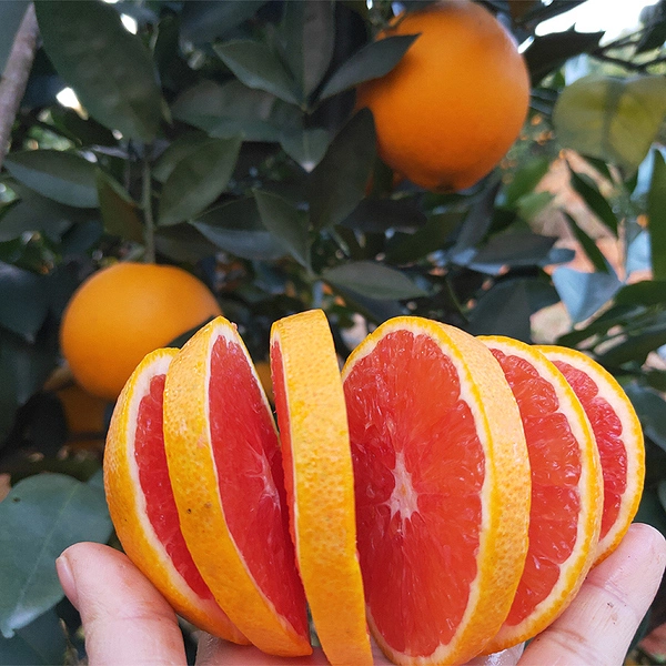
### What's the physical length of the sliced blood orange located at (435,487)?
7.5 centimeters

